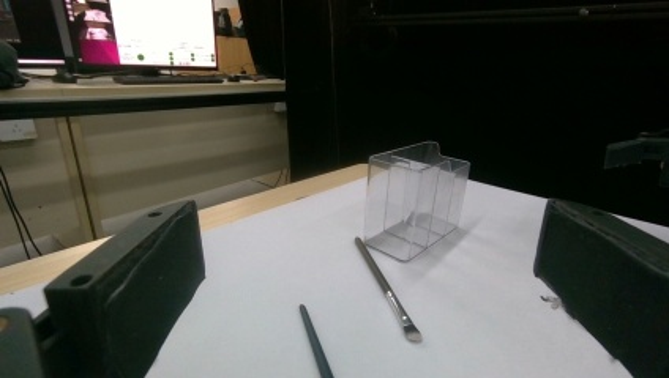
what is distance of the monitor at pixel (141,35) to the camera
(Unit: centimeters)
154.6 centimeters
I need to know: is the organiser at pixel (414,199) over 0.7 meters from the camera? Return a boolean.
false
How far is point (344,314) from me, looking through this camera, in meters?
0.278 meters
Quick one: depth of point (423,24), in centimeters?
110.5 centimeters
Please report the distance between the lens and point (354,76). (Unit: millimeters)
1389 millimeters
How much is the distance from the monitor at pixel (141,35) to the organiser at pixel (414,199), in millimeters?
1705 millimeters
